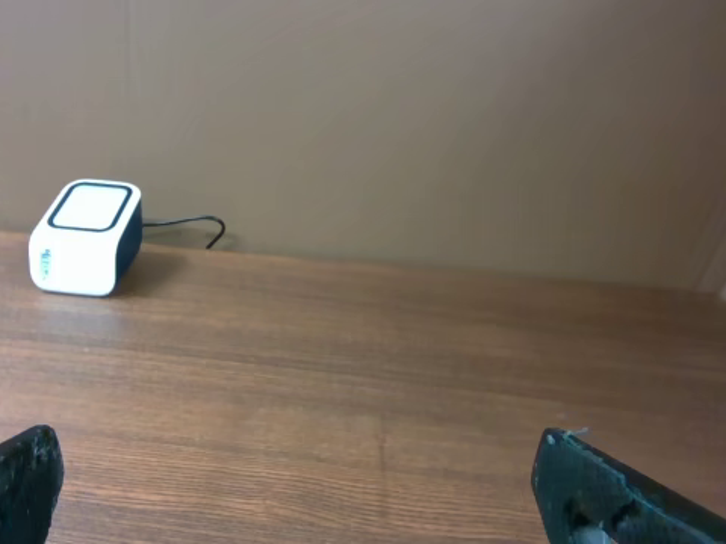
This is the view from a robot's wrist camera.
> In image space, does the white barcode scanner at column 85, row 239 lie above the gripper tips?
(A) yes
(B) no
(A)
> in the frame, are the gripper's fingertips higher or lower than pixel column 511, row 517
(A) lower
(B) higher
(B)
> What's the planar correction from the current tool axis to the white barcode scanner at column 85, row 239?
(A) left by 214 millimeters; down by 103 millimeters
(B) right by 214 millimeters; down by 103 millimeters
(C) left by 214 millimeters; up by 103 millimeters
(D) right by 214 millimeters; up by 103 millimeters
(A)
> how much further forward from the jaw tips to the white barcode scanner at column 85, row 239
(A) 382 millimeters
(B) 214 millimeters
(A)
